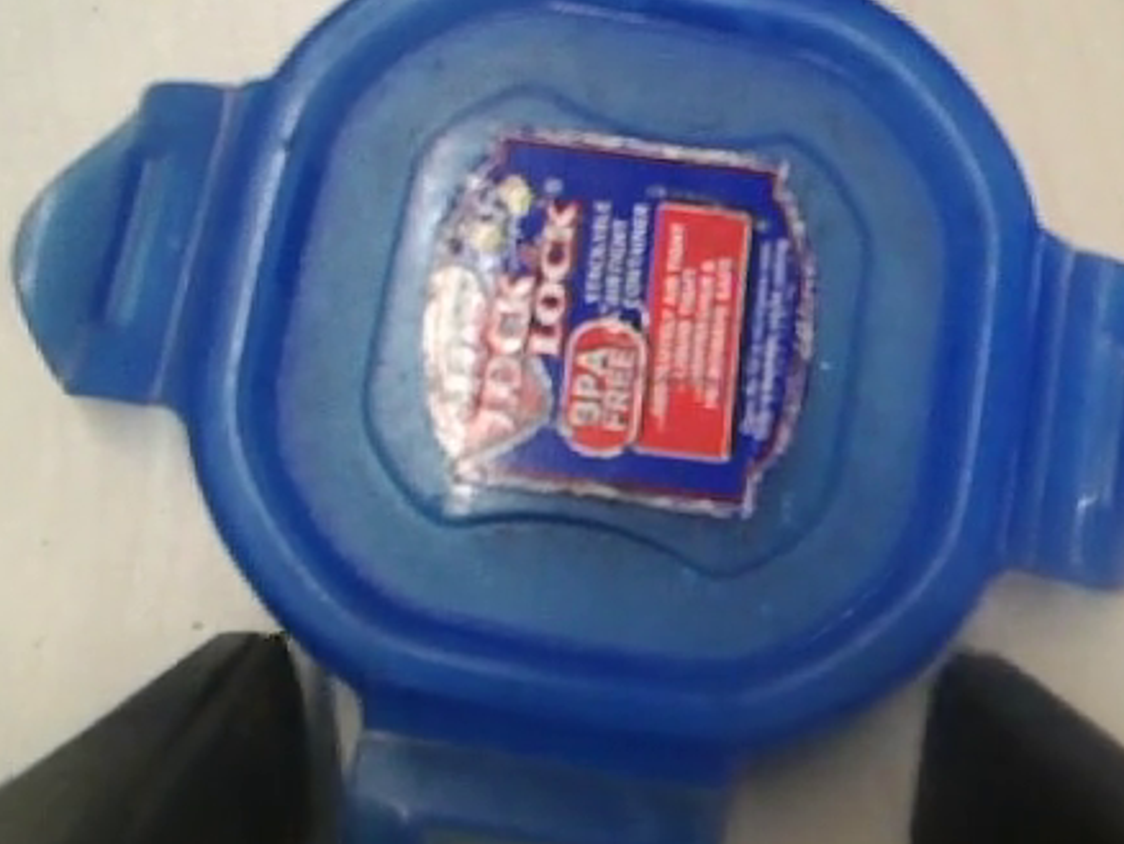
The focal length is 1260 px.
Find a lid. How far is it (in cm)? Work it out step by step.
Position in the image: (632, 357)
Edges: (296, 632), (958, 80)
Apparent span = √((958 - 296)² + (632 - 80)²) = 862 px
True span ≈ 8.1 cm
Depth = focal length × true span / apparent span = 1260 × 8.1 / 862 = 11.8 cm
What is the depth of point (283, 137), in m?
0.12
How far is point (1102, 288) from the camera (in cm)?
12.4
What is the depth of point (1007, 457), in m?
0.12
